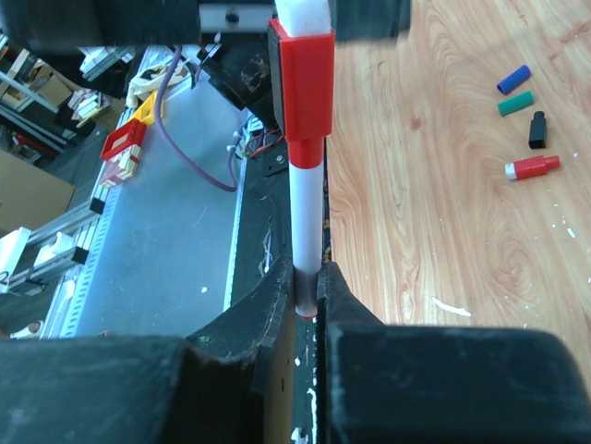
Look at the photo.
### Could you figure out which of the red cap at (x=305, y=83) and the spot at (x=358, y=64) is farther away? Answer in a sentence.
Seen from the camera, of the red cap at (x=305, y=83) and the spot at (x=358, y=64) the further one is the spot at (x=358, y=64).

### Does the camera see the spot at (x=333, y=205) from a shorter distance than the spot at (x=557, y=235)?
No.

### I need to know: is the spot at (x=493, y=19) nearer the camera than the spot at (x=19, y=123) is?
Yes.

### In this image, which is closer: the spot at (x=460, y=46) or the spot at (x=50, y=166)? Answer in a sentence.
Between the spot at (x=460, y=46) and the spot at (x=50, y=166), the lens is nearest to the spot at (x=460, y=46).

